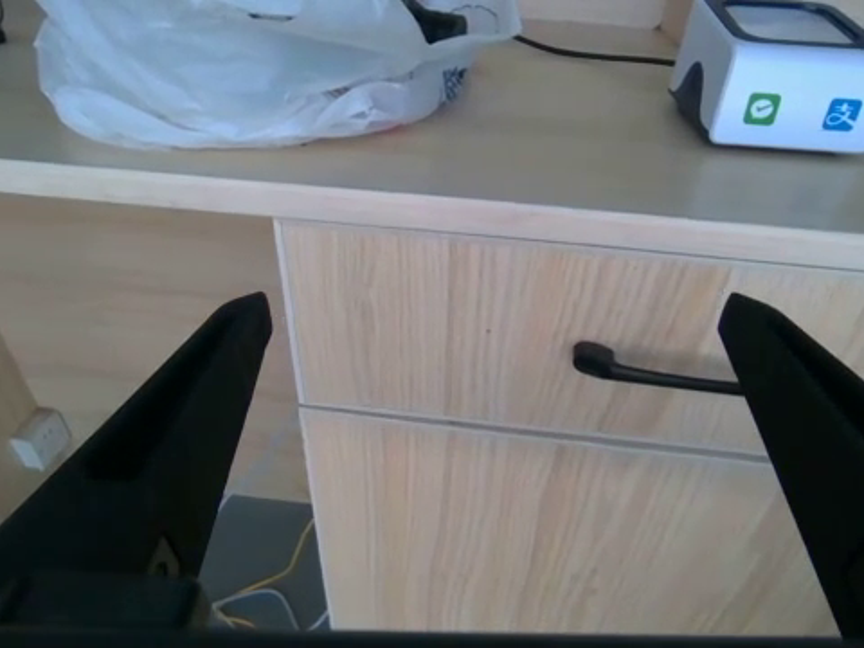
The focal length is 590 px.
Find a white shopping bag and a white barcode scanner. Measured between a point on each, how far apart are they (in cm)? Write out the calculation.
White shopping bag: at (242, 71), depth ≈ 27.9 cm
White barcode scanner: at (787, 94), depth ≈ 32.2 cm
Gap across the image ≈ 28.6 cm
Depth gap = 32.2 − 27.9 = 4.3 cm
Total distance = √(gap across the image² + depth gap²) = √(28.6² + 4.3²) = 28.9 cm
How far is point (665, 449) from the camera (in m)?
0.376
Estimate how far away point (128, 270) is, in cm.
90.9
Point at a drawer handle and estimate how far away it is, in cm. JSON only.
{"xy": [656, 373], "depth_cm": 32.2}
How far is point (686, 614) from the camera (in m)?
0.486
